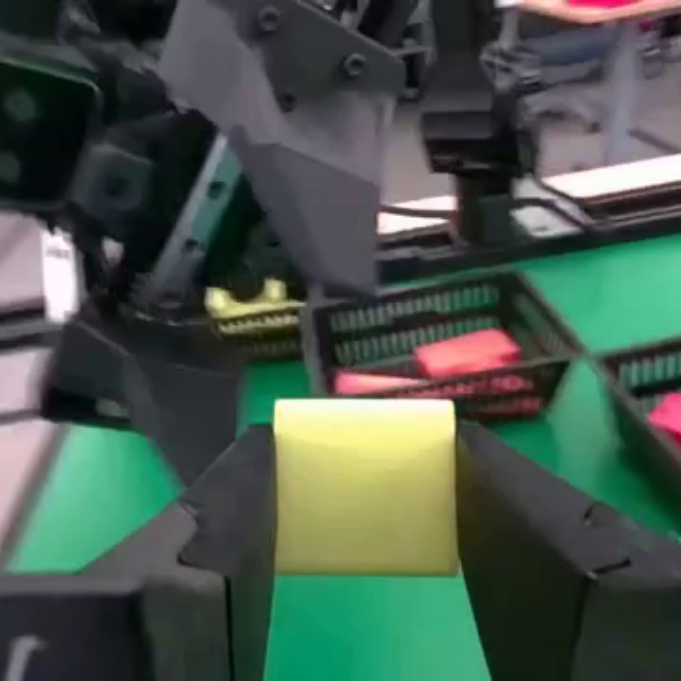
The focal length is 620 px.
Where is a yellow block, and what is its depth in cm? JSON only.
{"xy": [366, 451], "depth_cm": 9.3}
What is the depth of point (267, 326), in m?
0.445
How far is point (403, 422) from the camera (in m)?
0.095
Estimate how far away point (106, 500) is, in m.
0.369
